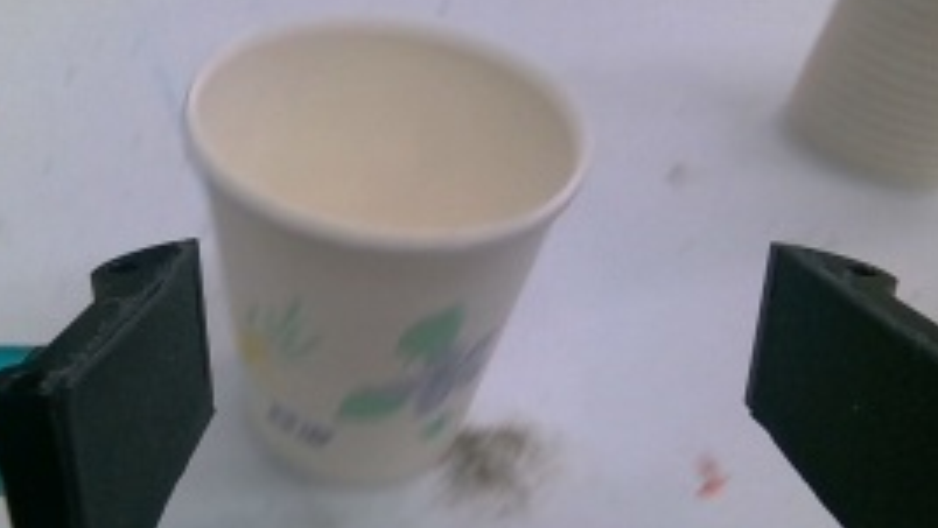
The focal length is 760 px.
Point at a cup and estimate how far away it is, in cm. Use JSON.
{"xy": [390, 243], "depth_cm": 11.1}
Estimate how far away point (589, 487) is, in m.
0.181
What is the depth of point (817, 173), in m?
0.304
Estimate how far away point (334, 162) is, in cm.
16.0
